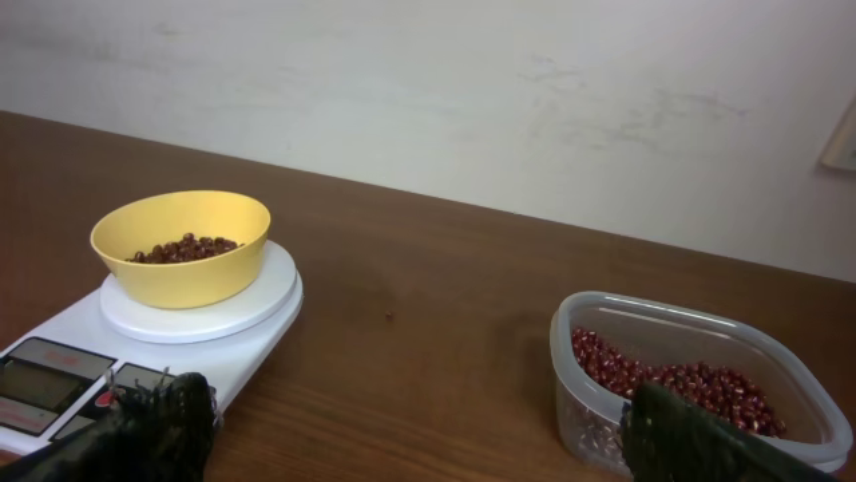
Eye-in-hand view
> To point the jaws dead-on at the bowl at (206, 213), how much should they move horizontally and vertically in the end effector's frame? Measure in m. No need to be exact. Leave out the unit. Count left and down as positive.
0.19, 0.06
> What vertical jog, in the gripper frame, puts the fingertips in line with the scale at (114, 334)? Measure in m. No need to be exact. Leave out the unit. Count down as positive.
0.11
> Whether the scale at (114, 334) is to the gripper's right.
No
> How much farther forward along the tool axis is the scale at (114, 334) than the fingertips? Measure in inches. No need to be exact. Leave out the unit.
7
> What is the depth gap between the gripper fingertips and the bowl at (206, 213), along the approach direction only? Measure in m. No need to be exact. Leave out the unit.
0.28
